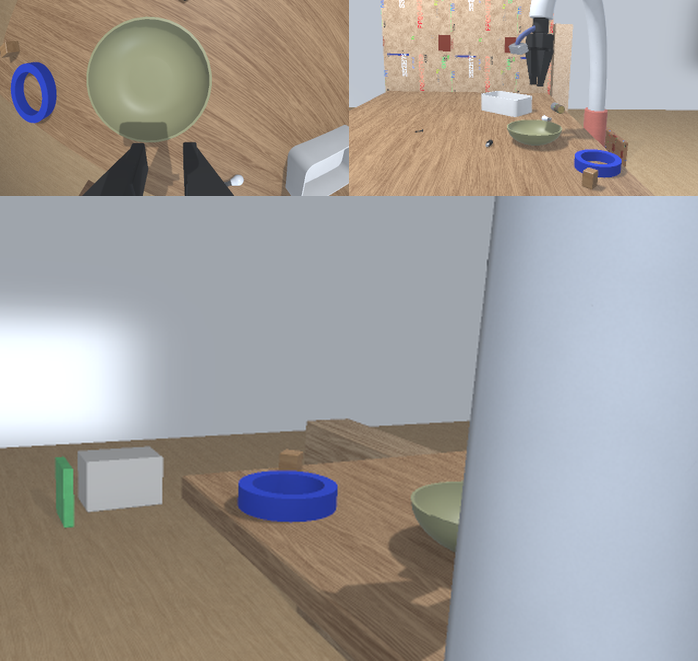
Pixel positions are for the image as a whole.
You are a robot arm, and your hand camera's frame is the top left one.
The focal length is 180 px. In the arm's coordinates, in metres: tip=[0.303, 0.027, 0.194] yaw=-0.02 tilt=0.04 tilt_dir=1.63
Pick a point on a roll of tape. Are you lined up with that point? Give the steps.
Roll of tape: at (46, 89)
Spot straight below the gripper: (172, 98)
Offset right in the image ≈ -0.196 m
Offset up in the image ≈ 0.032 m
Image right, in the arm's axes = (cos(yaw), sin(yaw)) = (cos(-0.02), sin(-0.02)) = (1.000, -0.020)
Image up, in the arm's axes = (-sin(yaw), cos(yaw)) = (0.020, 1.000)
Move = offset right × image right + offset up × image up = -0.196 × (1.000, -0.020) + 0.032 × (0.020, 1.000) = (-0.195, 0.036) m
New position = tip + move = (0.303, 0.027) + (-0.195, 0.036) = (0.108, 0.063) m
Distance to move = √((-0.195)² + 0.036²) = 0.198 m
Lined up (within 0.02 m)? 0.198 ≥ 0.02, so no
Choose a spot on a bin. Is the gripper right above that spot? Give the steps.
Bin: at (326, 170)
Spot straight below the gripper: (172, 98)
Offset right in the image ≈ 0.353 m
Offset up in the image ≈ -0.169 m
Image right, in the arm's axes = (cos(yaw), sin(yaw)) = (cos(-0.02), sin(-0.02)) = (1.000, -0.020)
Image up, in the arm's axes = (-sin(yaw), cos(yaw)) = (0.020, 1.000)
Move = offset right × image right + offset up × image up = 0.353 × (1.000, -0.020) + (-0.169) × (0.020, 1.000) = (0.350, -0.176) m
New position = tip + move = (0.303, 0.027) + (0.350, -0.176) = (0.653, -0.149) m
Distance to move = √(0.350² + (-0.176)²) = 0.392 m
Lined up (within 0.02 m)? 0.392 ≥ 0.02, so no
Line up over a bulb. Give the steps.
Bulb: at (235, 180)
Spot straight below the gripper: (172, 98)
Offset right in the image ≈ 0.103 m
Offset up in the image ≈ -0.143 m
Image right, in the arm's axes = (cos(yaw), sin(yaw)) = (cos(-0.02), sin(-0.02)) = (1.000, -0.020)
Image up, in the arm's axes = (-sin(yaw), cos(yaw)) = (0.020, 1.000)
Move = offset right × image right + offset up × image up = 0.103 × (1.000, -0.020) + (-0.143) × (0.020, 1.000) = (0.100, -0.145) m
New position = tip + move = (0.303, 0.027) + (0.100, -0.145) = (0.403, -0.118) m
Distance to move = √(0.100² + (-0.145)²) = 0.176 m
Lined up before moving (within 0.02 m)? 0.176 ≥ 0.02, so no
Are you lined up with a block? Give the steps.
Block: at (9, 48)
Spot straight below the gripper: (172, 98)
Offset right in the image ≈ -0.281 m
Offset up in the image ≈ 0.117 m
Image right, in the arm's axes = (cos(yaw), sin(yaw)) = (cos(-0.02), sin(-0.02)) = (1.000, -0.020)
Image up, in the arm's axes = (-sin(yaw), cos(yaw)) = (0.020, 1.000)
Move = offset right × image right + offset up × image up = -0.281 × (1.000, -0.020) + 0.117 × (0.020, 1.000) = (-0.279, 0.123) m
New position = tip + move = (0.303, 0.027) + (-0.279, 0.123) = (0.024, 0.150) m
Distance to move = √((-0.279)² + 0.123²) = 0.305 m
Lined up (within 0.02 m)? 0.305 ≥ 0.02, so no
